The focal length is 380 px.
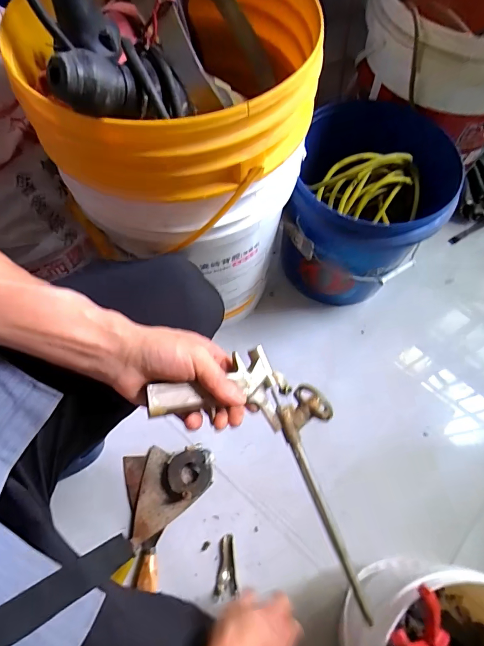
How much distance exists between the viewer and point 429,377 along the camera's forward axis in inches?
27.35

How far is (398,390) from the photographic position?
0.696 m

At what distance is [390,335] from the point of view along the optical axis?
28.62 inches

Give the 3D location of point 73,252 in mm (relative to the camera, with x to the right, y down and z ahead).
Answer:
(-277, -116, 629)

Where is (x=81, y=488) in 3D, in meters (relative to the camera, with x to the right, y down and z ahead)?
(-0.257, 0.265, 0.610)

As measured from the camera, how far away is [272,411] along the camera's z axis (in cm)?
39.0

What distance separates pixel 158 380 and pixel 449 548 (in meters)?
0.509

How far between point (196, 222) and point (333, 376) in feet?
1.439

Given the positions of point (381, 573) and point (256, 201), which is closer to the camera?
point (256, 201)

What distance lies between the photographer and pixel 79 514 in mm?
593

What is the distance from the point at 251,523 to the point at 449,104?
0.735m

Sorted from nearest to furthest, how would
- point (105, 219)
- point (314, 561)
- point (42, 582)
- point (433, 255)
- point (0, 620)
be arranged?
point (0, 620) < point (42, 582) < point (105, 219) < point (314, 561) < point (433, 255)

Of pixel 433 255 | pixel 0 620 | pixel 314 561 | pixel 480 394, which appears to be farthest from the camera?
pixel 433 255

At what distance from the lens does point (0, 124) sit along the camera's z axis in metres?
0.469

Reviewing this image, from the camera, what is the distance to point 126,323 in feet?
1.157

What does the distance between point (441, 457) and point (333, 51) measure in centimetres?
88.6

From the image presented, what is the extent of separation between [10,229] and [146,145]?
0.325 m

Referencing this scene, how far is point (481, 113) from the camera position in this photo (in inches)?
24.26

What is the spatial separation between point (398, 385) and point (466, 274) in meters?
0.307

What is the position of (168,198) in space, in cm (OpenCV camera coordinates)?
(-7.3, -12.2, 37.5)

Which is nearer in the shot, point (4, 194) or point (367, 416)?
point (4, 194)

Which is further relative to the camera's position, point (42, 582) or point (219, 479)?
point (219, 479)

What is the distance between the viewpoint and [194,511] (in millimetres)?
604
